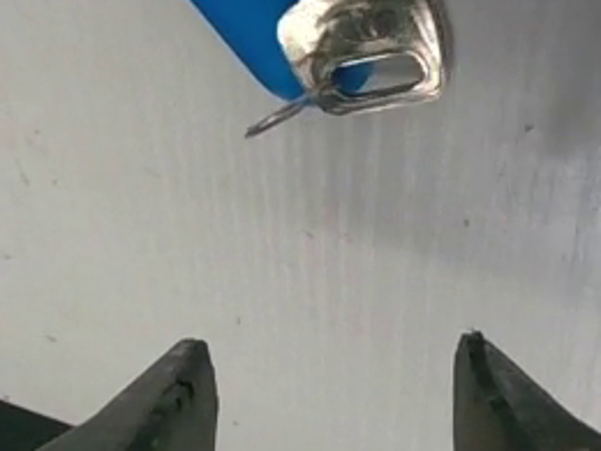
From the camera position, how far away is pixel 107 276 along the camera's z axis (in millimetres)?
227

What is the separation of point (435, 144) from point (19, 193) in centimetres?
10.1

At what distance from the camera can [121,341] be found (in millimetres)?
245

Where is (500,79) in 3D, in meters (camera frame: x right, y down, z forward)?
(0.030, -0.022, 0.147)

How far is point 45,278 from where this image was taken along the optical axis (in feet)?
0.785

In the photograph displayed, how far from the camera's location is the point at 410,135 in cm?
16.2

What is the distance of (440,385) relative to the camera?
8.08 inches

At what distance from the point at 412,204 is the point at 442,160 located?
0.041 ft

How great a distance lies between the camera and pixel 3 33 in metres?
0.186

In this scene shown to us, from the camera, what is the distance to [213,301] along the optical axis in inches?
8.58

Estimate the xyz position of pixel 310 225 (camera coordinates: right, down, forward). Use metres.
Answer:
(0.002, 0.000, 0.187)

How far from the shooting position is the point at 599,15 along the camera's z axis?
0.437 feet

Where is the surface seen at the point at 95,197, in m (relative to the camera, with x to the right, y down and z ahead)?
(-0.042, -0.006, 0.208)

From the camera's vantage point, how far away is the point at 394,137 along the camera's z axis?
0.537 feet

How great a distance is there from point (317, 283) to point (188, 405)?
0.084 m

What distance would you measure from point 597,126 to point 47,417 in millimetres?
200

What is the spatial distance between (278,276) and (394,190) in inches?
1.55
